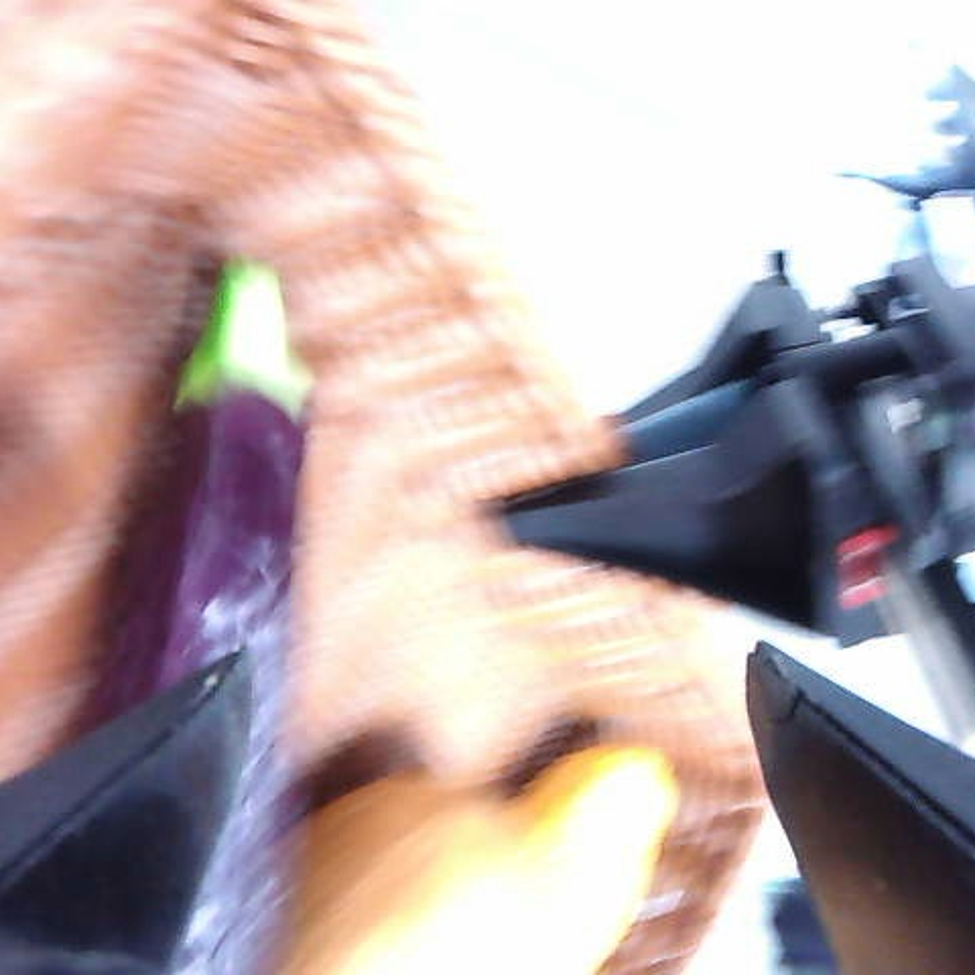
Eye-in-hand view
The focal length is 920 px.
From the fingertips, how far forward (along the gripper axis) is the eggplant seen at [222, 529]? 5.5 cm
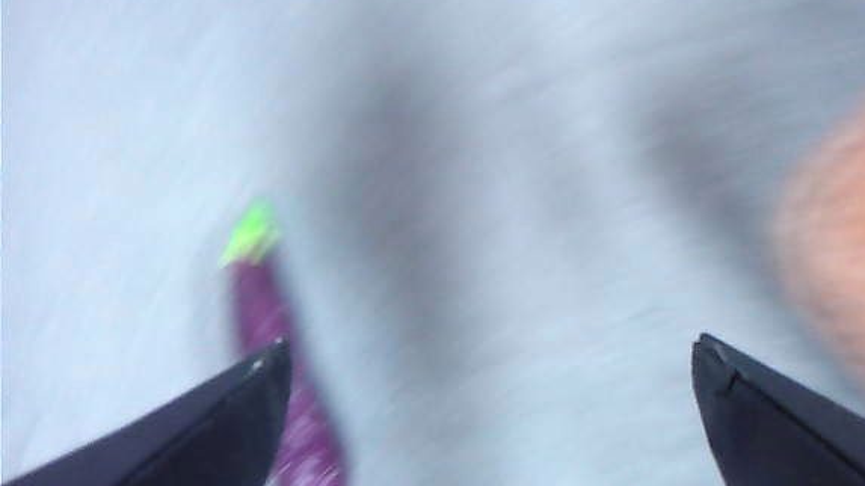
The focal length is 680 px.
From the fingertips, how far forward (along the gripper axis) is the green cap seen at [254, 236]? 27.0 cm
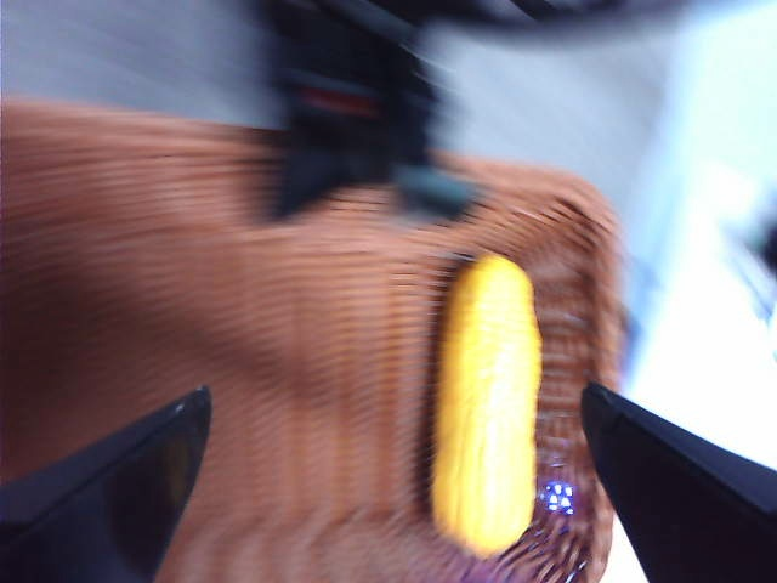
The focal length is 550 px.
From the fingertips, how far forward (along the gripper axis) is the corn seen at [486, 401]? 11.6 cm
